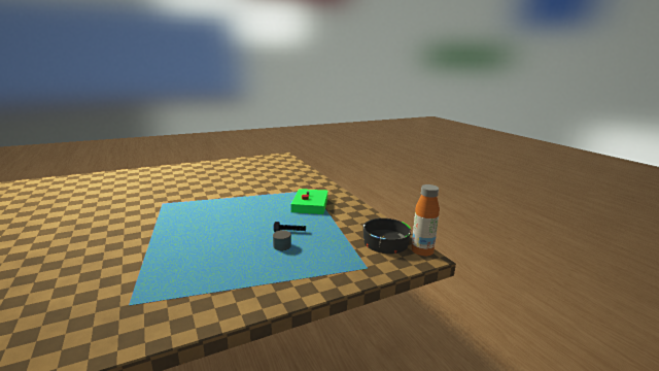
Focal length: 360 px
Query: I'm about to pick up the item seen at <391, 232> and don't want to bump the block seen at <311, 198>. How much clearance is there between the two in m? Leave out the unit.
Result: 0.132
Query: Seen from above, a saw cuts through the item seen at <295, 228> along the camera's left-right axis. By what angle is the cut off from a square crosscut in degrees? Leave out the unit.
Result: 87
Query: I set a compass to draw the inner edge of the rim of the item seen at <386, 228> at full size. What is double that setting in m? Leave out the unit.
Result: 0.087
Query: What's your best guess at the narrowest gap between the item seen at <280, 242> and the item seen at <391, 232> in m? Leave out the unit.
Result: 0.139
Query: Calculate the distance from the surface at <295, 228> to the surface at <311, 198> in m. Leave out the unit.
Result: 0.139
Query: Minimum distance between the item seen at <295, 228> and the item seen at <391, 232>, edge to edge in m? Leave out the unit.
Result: 0.118
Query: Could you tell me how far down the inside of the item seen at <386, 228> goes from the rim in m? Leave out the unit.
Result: 0.024
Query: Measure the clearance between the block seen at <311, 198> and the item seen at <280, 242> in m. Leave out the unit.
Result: 0.139
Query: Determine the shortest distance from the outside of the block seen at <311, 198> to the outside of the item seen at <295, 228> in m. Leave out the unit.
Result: 0.085
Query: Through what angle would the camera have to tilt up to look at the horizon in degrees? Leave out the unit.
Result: 20
